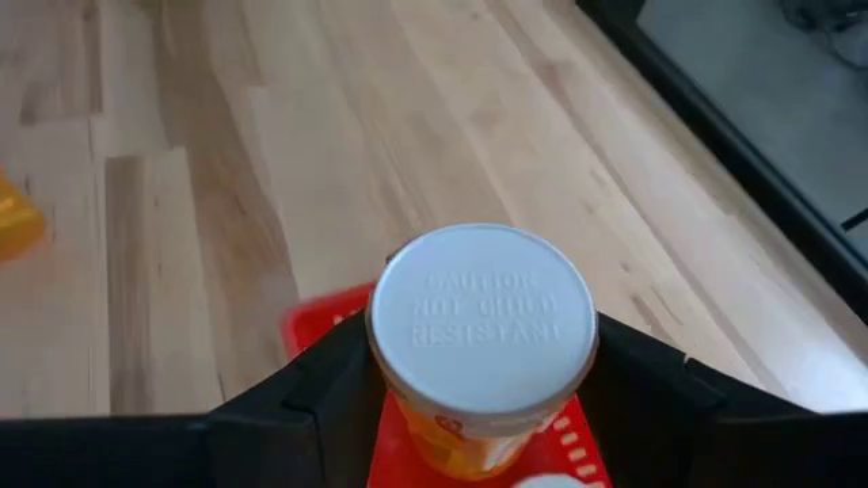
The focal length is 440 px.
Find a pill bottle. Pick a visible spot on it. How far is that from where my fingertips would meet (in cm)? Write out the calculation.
Where the fingertips would meet: at (484, 321), depth ≈ 10.9 cm
Pill bottle: at (483, 316), depth ≈ 8.9 cm
Forward = object depth − fingertip depth = 8.9 − 10.9 = -2.0 cm
Right of the fingertips ≈ -0.2 cm
Down from the fingertips ≈ -0.4 cm
Total distance = √(forward² + right² + down²) = √((-2.0)² + (-0.2)² + (-0.4)²) = 2.0 cm
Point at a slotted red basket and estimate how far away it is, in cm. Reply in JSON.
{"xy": [327, 309], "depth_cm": 17.1}
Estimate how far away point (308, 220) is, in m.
0.257
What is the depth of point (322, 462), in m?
0.062
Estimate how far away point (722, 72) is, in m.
2.003
